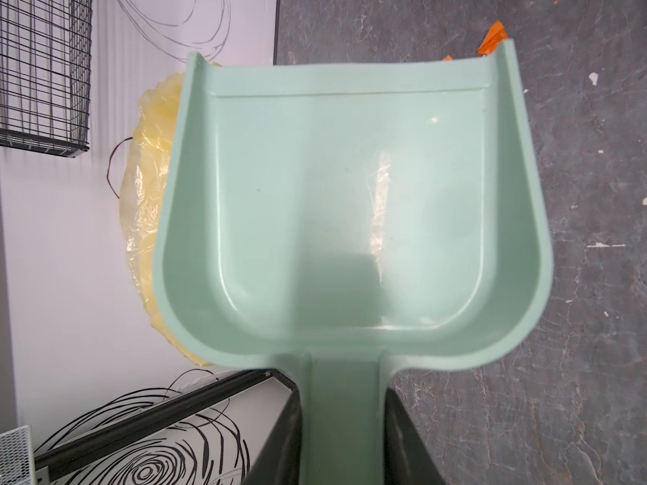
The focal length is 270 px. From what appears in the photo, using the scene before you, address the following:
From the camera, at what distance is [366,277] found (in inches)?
4.63

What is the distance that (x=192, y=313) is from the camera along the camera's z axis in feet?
0.343

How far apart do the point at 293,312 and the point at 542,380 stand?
305 millimetres

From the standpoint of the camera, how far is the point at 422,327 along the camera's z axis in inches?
4.37

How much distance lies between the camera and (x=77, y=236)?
0.455 m

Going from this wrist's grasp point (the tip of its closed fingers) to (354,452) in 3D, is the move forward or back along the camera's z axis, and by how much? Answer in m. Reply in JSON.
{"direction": "back", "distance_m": 0.018}

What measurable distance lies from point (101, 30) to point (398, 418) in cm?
61.2

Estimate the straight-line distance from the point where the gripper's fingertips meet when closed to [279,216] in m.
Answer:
0.077

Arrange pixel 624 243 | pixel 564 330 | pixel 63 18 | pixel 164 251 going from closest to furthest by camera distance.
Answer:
pixel 164 251 < pixel 624 243 < pixel 564 330 < pixel 63 18

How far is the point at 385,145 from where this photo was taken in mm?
123

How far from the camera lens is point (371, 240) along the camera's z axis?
11.9 centimetres

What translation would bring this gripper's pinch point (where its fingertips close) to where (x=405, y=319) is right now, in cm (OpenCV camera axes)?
(2.8, -2.1, 2.0)

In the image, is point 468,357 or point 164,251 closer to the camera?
point 468,357

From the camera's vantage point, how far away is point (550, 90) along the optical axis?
0.258 metres

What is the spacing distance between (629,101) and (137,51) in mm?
648

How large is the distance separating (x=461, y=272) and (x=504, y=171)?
0.139 ft

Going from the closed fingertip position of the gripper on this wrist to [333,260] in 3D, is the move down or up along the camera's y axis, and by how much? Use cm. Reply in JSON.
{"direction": "up", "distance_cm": 4.5}

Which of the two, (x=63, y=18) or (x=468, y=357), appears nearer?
(x=468, y=357)

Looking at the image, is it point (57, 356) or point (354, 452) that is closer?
point (354, 452)

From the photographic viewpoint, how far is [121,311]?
0.511 metres

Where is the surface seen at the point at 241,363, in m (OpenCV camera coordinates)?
(-0.025, 0.035, 0.086)

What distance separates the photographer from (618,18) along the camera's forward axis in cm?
22.3

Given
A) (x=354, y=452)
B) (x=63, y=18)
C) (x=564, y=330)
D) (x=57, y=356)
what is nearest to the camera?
(x=354, y=452)

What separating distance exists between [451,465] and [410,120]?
41.1cm

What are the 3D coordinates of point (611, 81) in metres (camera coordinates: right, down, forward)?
(0.262, -0.138, 0.226)

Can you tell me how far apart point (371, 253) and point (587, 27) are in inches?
12.68

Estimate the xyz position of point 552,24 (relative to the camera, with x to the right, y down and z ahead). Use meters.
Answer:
(0.230, -0.205, 0.256)
